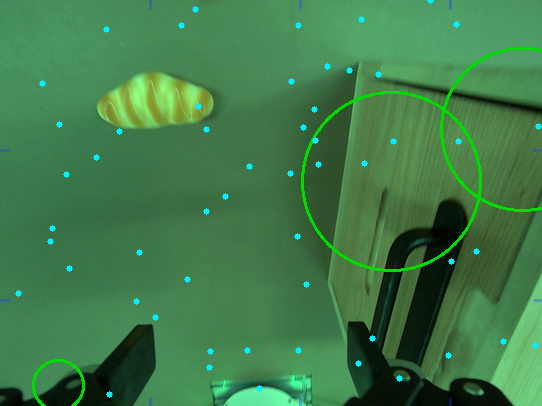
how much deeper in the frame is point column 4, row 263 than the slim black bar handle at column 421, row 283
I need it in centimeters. Looks like 27.1 cm.
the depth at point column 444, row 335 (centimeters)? About 21.1 cm.
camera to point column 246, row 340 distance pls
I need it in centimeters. Point column 246, row 340 sits about 58.9 cm away.
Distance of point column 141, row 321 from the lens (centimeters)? Roughly 56.3 cm.
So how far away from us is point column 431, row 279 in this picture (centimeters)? 22.2 cm or so.
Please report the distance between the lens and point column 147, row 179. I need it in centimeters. Close to 45.6 cm.
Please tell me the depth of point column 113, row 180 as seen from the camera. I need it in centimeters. Roughly 45.5 cm from the viewpoint.
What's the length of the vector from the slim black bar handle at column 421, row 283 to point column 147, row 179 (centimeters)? 37.0 cm or so.
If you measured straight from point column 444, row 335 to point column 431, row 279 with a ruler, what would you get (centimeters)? Close to 3.6 cm.
